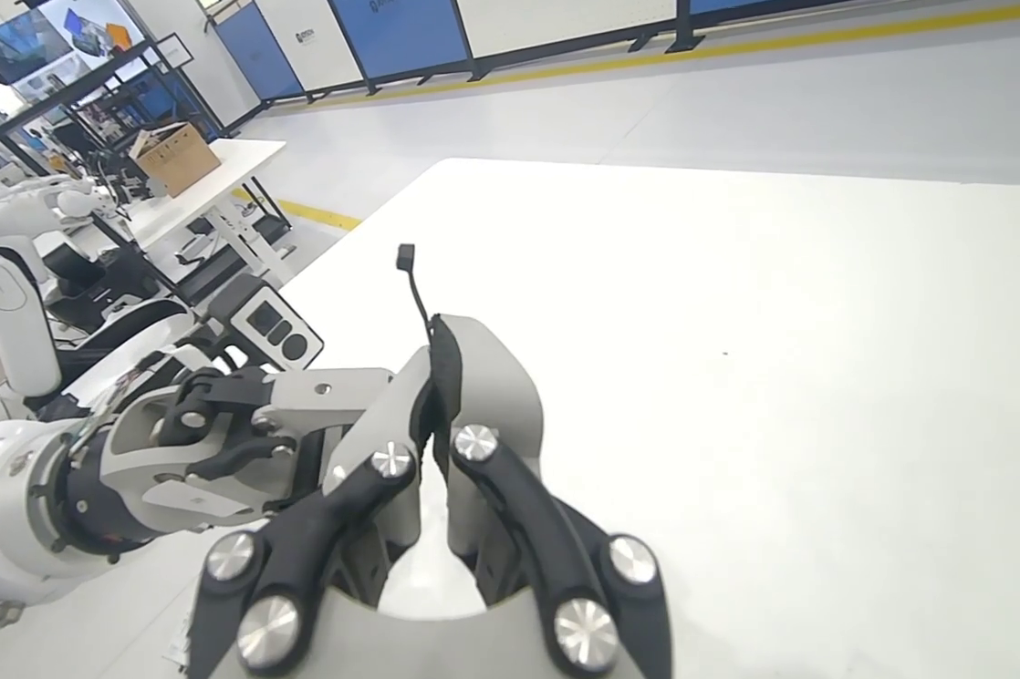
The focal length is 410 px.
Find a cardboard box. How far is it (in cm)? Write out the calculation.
Location: (174, 154)
Edge pixels: (146, 174), (199, 134)
Size in pixels = √((199 - 146)² + (174 - 134)²) = 66 px
Actual size ≈ 22.7 cm
Distance = focal length × actual size / size in pixels = 410 × 22.7 / 66 = 141.0 cm
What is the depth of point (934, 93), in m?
1.25
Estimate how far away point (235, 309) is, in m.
0.23
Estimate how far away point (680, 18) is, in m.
1.96
